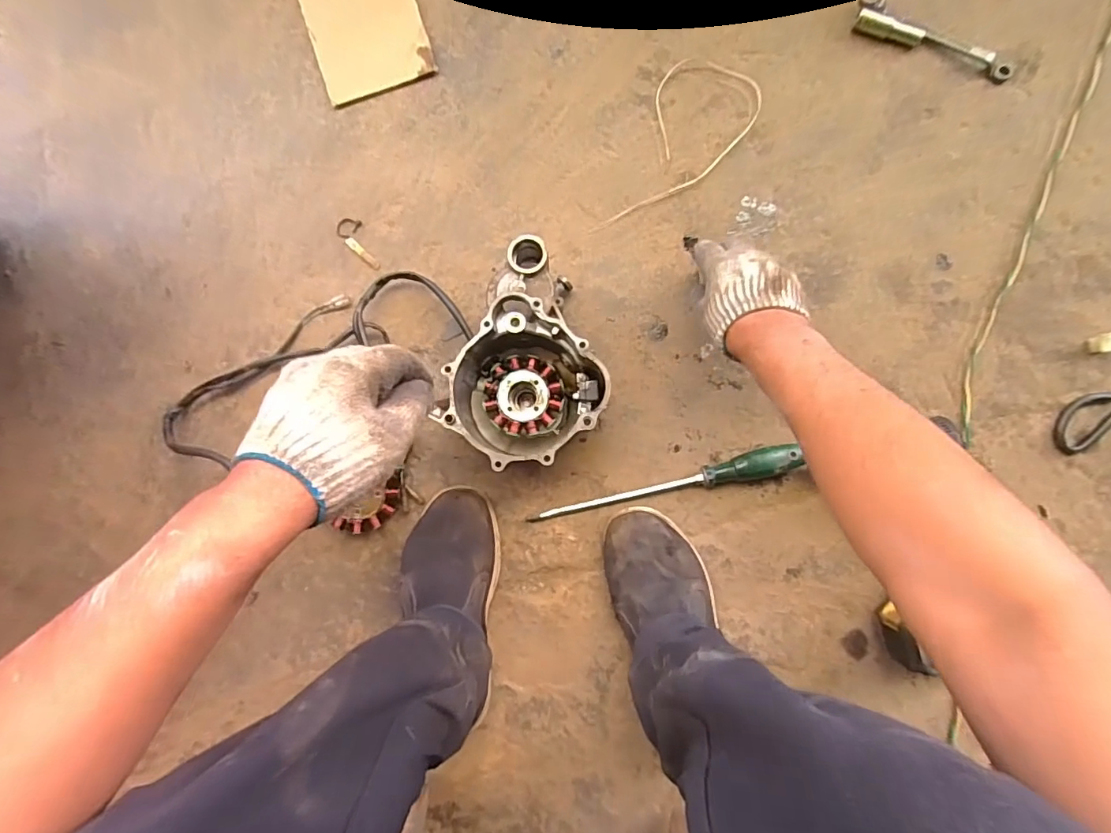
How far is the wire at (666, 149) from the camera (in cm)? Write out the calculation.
Edge pixels: (683, 60), (605, 227)
Real size ≈ 22.1 cm
Size in the image = √((683 - 605)² + (227 - 60)²) = 184 px
Focal length ≈ 520 px
Depth = focal length · real size / size in the image = 520 · 22.1 / 184 = 62.5 cm
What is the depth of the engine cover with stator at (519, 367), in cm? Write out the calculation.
Edge pixels: (541, 238), (439, 425)
Real size ≈ 22.5 cm
Size in the image = √((541 - 439)² + (425 - 238)²) = 213 px
Depth = focal length · real size / size in the image = 520 · 22.5 / 213 = 54.9 cm
